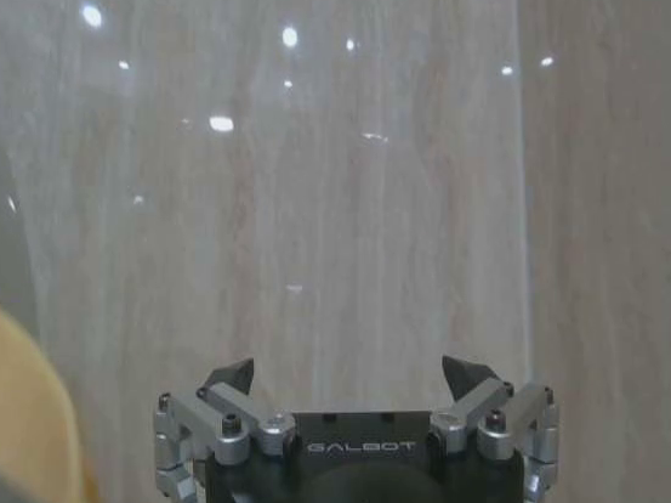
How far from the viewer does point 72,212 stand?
1.200 ft

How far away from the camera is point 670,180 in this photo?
0.869 feet

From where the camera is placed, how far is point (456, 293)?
381mm

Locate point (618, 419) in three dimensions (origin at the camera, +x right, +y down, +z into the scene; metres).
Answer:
(0.208, 0.093, 0.288)

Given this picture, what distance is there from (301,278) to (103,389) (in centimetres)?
18.2

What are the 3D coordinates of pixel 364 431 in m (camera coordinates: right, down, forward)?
(0.010, 0.048, 0.139)

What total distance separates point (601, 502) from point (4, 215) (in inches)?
21.23

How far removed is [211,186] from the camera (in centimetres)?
37.9

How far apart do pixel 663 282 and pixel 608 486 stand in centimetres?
12.1

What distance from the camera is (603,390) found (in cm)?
30.2

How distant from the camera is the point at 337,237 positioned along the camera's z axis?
0.38 metres

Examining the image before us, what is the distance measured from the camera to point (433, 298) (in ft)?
1.24

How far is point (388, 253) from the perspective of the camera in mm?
382

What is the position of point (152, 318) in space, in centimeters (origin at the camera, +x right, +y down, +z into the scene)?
(-16.3, 4.5, 34.8)

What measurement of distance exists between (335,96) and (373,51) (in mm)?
61

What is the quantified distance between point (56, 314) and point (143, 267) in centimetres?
7.7

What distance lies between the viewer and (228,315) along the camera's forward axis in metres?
0.36

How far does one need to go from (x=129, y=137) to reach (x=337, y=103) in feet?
0.69
